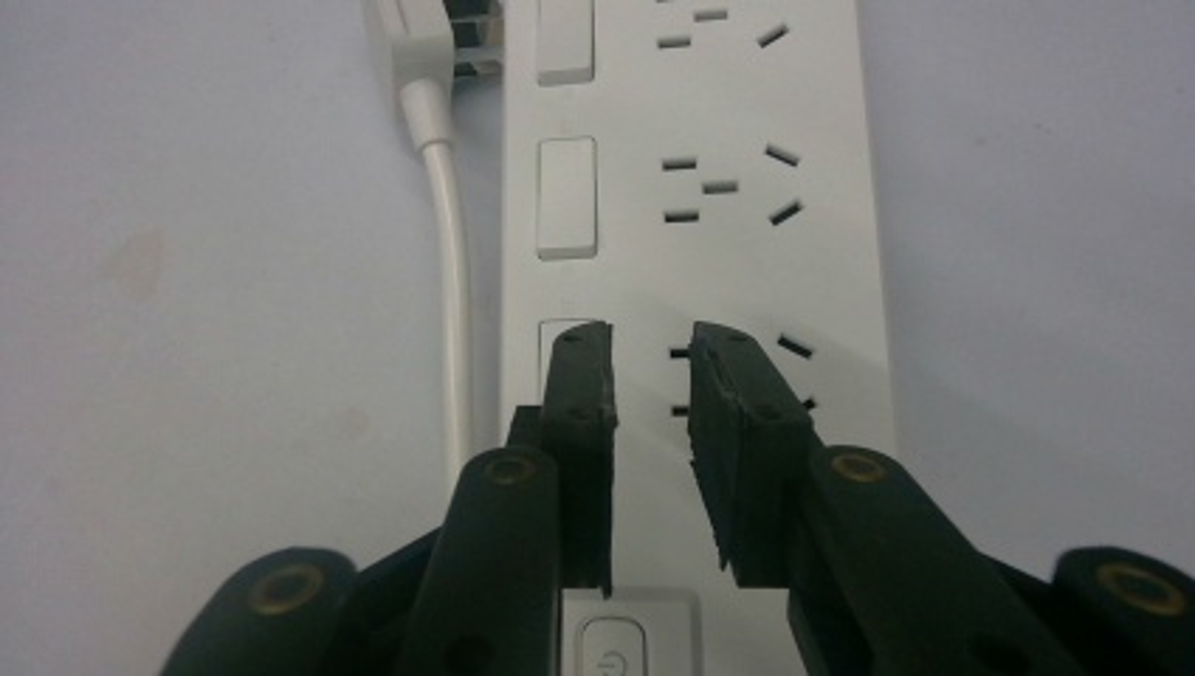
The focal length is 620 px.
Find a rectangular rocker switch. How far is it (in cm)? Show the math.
Position in the image: (565, 198)
Edge pixels: (566, 139), (566, 257)
Size in the image = 257 - 139 = 118 px
Actual size ≈ 2.9 cm
Depth = focal length · actual size / size in the image = 620 · 2.9 / 118 = 15.2 cm
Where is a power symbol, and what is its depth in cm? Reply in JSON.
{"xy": [621, 646], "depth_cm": 12.8}
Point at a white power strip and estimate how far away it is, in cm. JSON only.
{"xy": [706, 212], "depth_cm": 14.0}
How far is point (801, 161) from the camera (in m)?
0.138
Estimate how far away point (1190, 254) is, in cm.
14.6
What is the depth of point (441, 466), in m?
0.163
